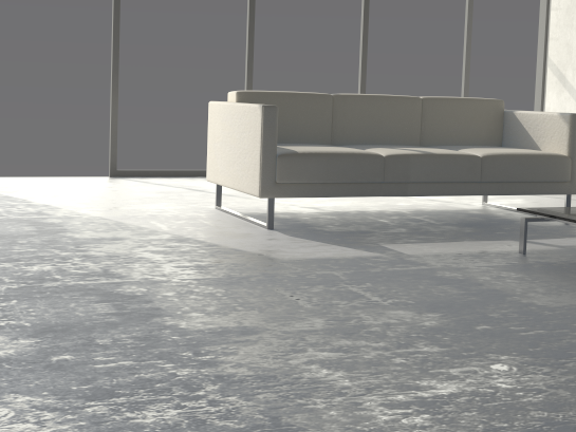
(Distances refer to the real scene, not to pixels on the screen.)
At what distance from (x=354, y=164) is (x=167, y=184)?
213cm

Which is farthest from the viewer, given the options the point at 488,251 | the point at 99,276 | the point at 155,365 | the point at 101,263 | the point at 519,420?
the point at 488,251

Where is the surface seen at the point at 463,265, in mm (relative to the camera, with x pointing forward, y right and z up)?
(3713, 686, -193)

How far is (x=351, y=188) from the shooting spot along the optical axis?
460cm

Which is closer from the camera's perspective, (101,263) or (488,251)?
(101,263)

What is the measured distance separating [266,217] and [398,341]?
2.00 meters

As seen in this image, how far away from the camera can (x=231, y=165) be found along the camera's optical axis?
4.75 metres

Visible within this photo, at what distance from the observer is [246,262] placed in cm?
360

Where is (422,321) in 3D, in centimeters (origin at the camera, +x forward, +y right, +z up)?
(277, 39, -31)

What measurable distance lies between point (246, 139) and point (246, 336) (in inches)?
84.3

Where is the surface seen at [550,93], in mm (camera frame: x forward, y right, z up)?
(6800, 1890, 887)

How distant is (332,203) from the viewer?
5.62 m

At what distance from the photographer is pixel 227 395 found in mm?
2038

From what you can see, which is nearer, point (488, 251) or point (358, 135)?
point (488, 251)

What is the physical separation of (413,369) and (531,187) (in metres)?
2.95

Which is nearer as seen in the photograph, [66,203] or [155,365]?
[155,365]

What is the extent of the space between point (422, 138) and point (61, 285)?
9.45ft

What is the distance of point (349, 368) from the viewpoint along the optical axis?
228 cm

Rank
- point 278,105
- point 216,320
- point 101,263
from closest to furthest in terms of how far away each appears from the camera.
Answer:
point 216,320 → point 101,263 → point 278,105

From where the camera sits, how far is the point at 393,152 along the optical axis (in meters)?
4.70

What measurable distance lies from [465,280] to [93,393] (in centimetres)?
176

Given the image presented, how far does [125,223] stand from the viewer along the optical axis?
448cm

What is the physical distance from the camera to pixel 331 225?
468 centimetres
